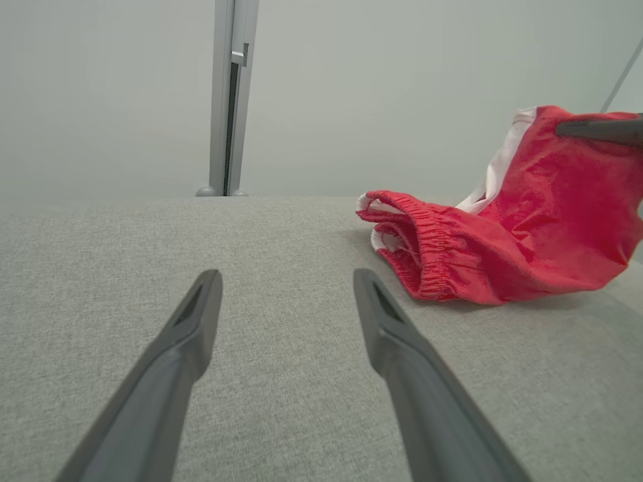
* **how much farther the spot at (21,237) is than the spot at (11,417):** 10.2 cm
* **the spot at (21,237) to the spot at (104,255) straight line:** 6.9 cm
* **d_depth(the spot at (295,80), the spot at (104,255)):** 38.6 cm
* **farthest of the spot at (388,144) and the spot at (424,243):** the spot at (388,144)
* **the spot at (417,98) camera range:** 72.7 cm
